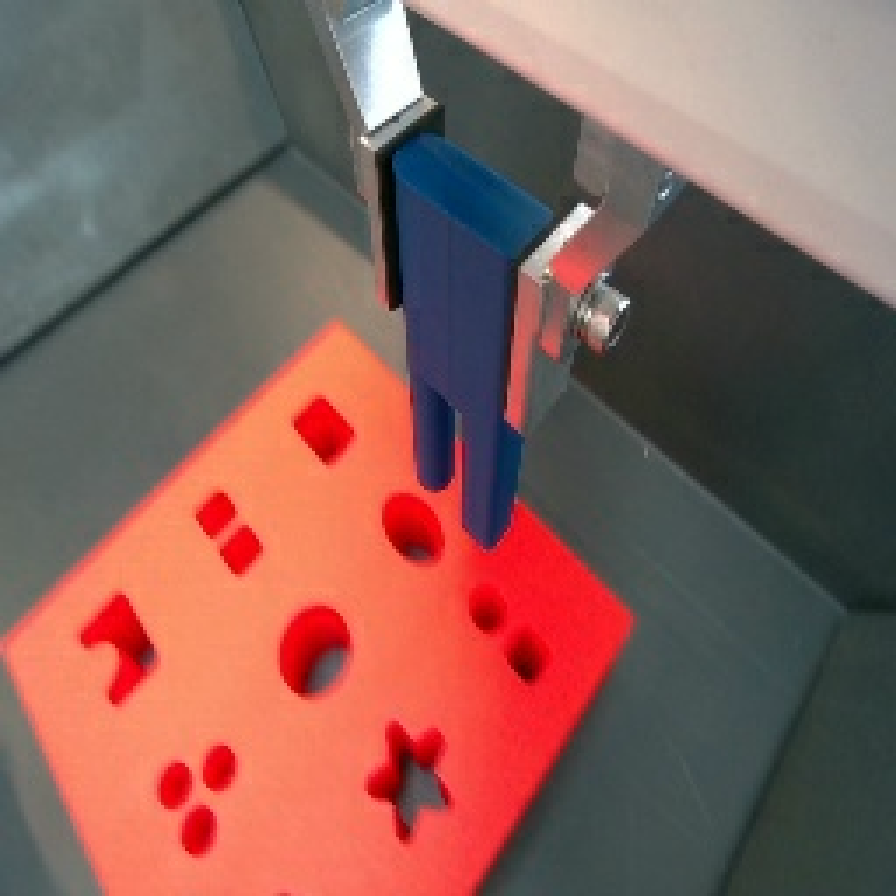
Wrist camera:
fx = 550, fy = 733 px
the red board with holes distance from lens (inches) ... 11.3
